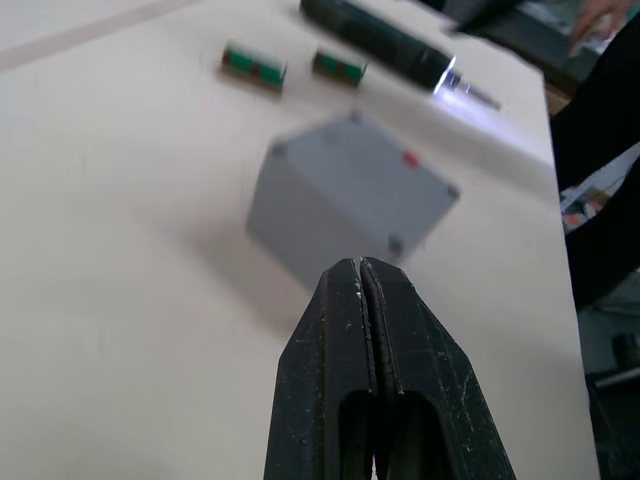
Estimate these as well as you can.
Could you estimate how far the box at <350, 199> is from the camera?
17.9 centimeters.

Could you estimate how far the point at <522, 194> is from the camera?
35.4 centimeters.

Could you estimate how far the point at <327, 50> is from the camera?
39.6 centimeters.

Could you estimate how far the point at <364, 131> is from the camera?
22.3 centimeters.

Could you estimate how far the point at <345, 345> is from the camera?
6.4 centimeters.

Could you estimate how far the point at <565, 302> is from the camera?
27.3 centimeters.

